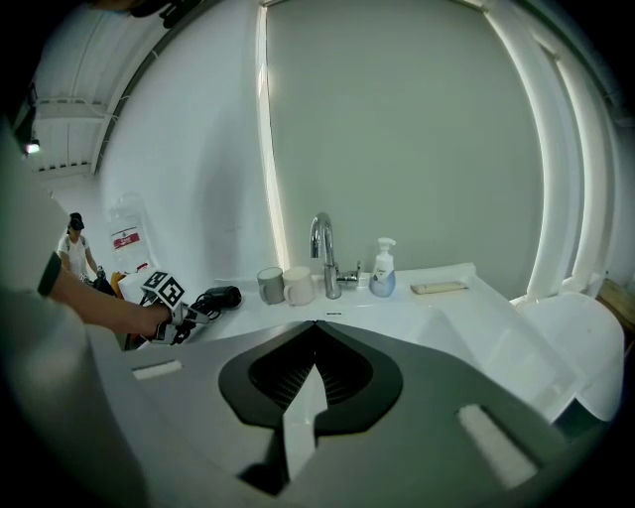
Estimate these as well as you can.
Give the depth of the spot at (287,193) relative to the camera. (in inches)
It's roughly 22.2 in from the lens.
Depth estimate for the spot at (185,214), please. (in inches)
Maybe 21.5 in.
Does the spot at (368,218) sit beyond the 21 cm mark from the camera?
Yes
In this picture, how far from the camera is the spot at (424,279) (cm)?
It's 43.0 cm away.
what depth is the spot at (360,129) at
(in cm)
Roughly 44.0 cm from the viewpoint.
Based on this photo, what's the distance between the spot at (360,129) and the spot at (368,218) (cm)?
Just about 33.0 cm.
